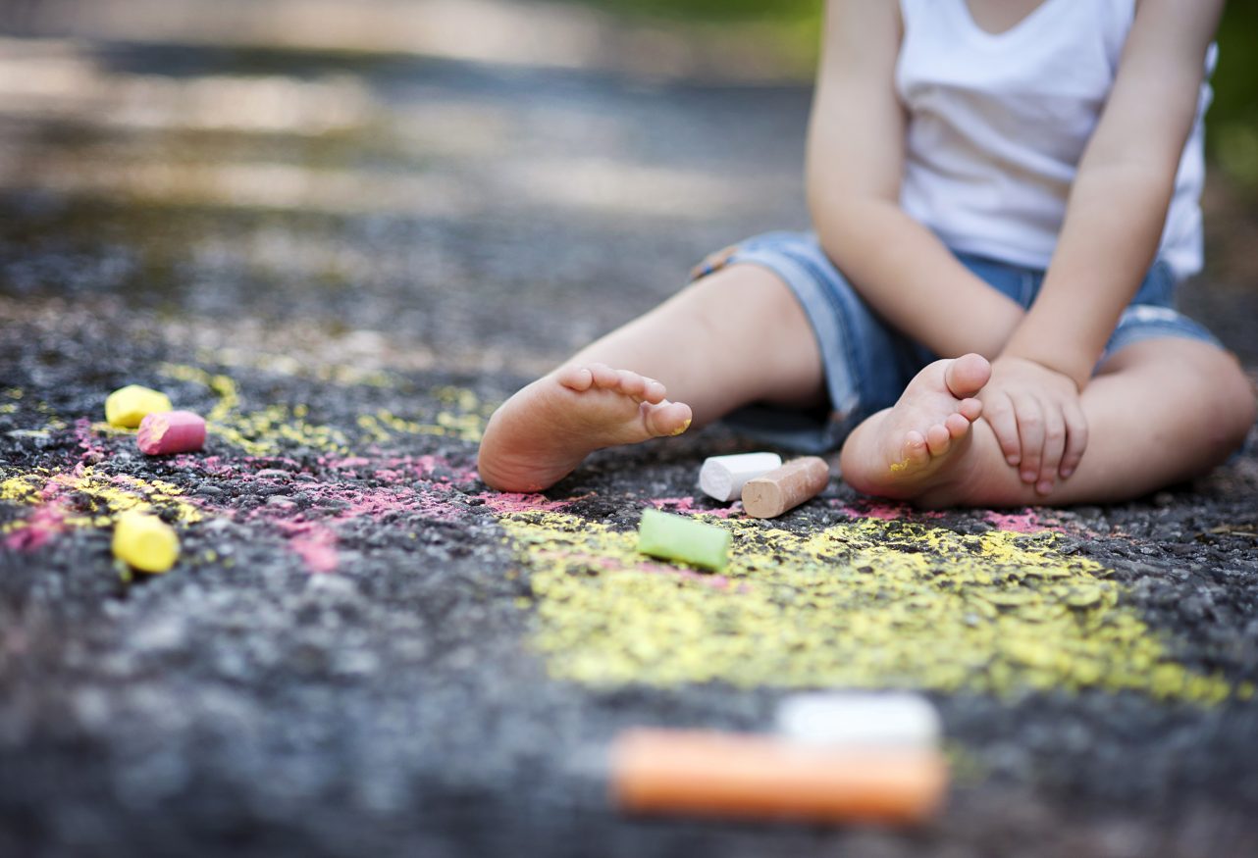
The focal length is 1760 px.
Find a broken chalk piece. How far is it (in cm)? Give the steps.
Position in the image: (772, 779)
Opposite edges: (611, 769), (946, 789)
Apparent size = sqrt((946 - 611)**2 + (789 - 769)**2) = 336 px
Real size ~ 11.8 cm
Distance from the camera = focal length * real size / apparent size = 1760 * 11.8 / 336 = 61.8 cm
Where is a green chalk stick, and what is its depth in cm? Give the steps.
Position in the image: (683, 539)
Opposite edges: (638, 527), (728, 553)
Apparent size = sqrt((728 - 638)**2 + (553 - 527)**2) = 94 px
Real size ~ 4.3 cm
Distance from the camera = focal length * real size / apparent size = 1760 * 4.3 / 94 = 80.5 cm
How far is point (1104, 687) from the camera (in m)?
0.70
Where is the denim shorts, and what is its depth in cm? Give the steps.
Position in the image: (893, 353)
Opposite edges: (727, 417), (1203, 327)
Apparent size = sqrt((1203 - 727)**2 + (417 - 327)**2) = 484 px
Real size ~ 28.3 cm
Distance from the camera = focal length * real size / apparent size = 1760 * 28.3 / 484 = 102.9 cm
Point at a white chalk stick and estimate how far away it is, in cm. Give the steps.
Position in the image: (861, 719)
Opposite edges: (777, 715), (939, 723)
Apparent size = sqrt((939 - 777)**2 + (723 - 715)**2) = 162 px
Real size ~ 5.9 cm
Distance from the camera = focal length * real size / apparent size = 1760 * 5.9 / 162 = 64.1 cm
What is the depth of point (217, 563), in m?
0.77
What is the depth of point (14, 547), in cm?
77.1
